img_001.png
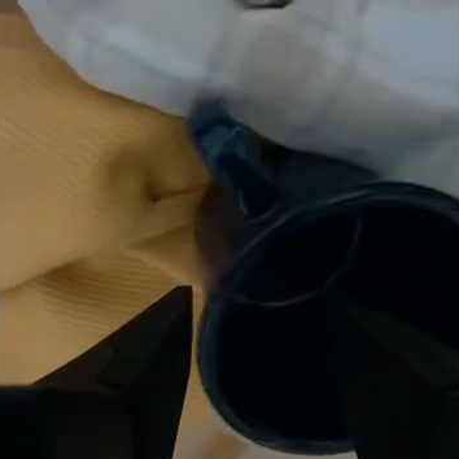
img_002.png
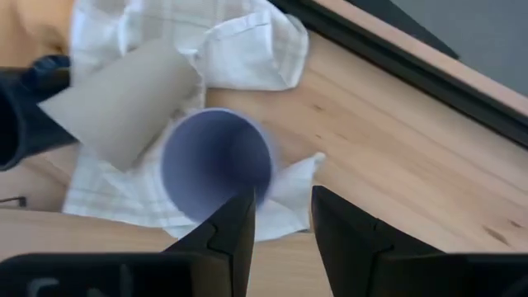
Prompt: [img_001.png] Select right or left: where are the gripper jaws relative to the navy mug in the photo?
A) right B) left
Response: B) left

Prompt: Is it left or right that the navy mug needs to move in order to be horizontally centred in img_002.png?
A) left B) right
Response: B) right

